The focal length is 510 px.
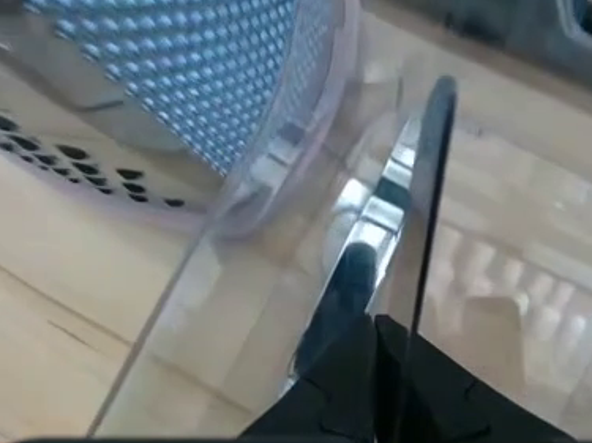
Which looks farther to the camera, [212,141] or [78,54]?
[212,141]

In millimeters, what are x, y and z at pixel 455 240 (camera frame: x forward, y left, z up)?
(196, -62, -7)

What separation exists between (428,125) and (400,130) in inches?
0.45

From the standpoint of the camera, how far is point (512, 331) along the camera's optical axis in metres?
0.189

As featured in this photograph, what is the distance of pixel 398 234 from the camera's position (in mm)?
201

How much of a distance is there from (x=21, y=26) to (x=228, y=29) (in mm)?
54

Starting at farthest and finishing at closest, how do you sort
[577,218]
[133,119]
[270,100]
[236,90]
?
[577,218] → [270,100] → [236,90] → [133,119]

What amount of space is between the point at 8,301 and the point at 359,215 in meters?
0.156

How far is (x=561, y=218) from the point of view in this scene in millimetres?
191

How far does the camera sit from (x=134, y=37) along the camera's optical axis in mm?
99

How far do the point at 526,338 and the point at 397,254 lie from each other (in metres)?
0.058

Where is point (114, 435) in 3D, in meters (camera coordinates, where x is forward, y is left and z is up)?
(0.213, 0.075, -0.089)

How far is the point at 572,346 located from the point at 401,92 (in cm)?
11.8

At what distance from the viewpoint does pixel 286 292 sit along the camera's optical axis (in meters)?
0.206

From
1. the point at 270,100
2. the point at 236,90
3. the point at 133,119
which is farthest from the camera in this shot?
the point at 270,100

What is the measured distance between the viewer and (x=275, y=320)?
0.205 meters

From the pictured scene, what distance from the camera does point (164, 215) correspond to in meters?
0.218

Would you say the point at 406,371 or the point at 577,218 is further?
the point at 577,218

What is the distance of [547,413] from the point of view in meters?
0.184

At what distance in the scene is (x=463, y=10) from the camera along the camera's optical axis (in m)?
0.200

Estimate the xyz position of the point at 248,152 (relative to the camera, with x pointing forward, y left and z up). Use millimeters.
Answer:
(174, 16, 23)

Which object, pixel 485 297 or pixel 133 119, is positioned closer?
pixel 133 119

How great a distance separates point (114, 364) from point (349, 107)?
0.144 m
